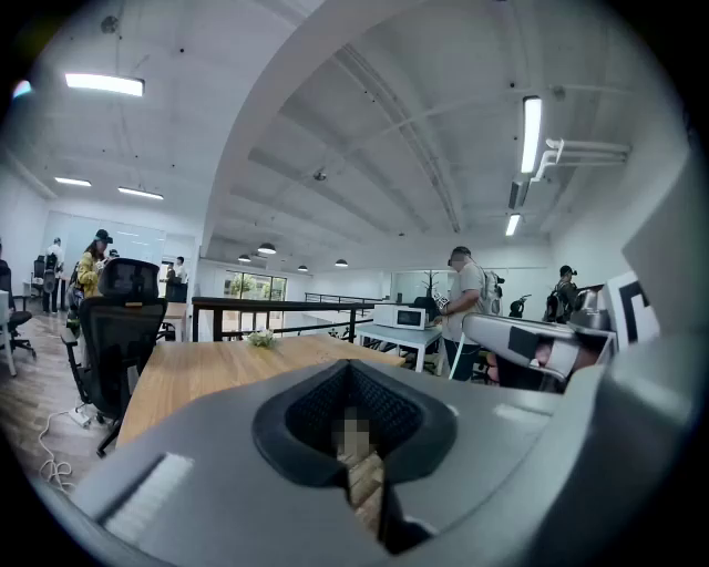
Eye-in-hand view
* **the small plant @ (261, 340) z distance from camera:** 926 millimetres
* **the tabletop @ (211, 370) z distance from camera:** 523 millimetres
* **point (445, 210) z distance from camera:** 3753 millimetres
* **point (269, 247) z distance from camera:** 4219 millimetres
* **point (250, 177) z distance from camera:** 3164 millimetres
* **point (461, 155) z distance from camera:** 2122 millimetres
